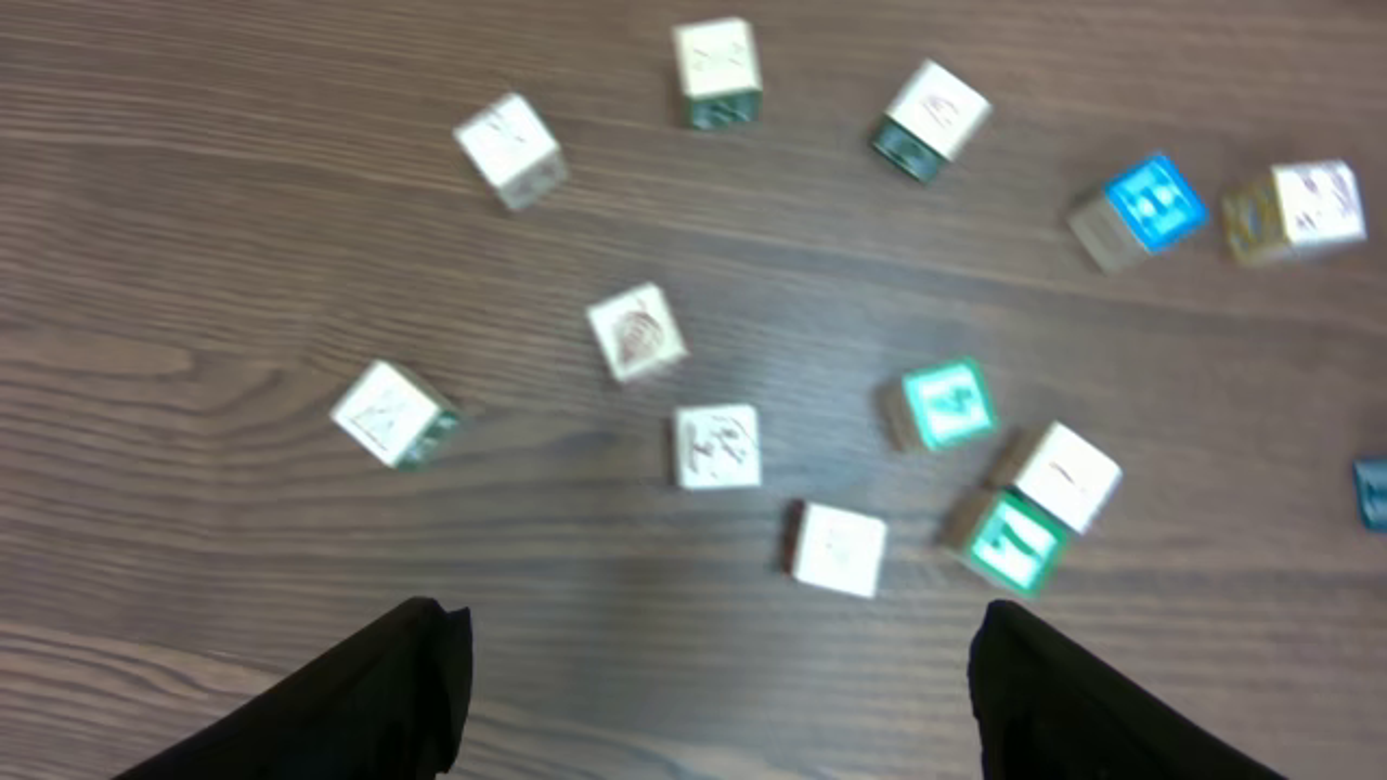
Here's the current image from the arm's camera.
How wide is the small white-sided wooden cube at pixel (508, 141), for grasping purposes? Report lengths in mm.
31 millimetres
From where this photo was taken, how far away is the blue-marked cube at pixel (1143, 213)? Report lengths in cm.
27.9 centimetres
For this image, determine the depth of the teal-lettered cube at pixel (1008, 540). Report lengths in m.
0.265 metres
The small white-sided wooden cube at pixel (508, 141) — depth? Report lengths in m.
0.281 metres
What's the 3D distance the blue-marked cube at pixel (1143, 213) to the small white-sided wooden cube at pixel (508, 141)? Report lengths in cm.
25.6 centimetres
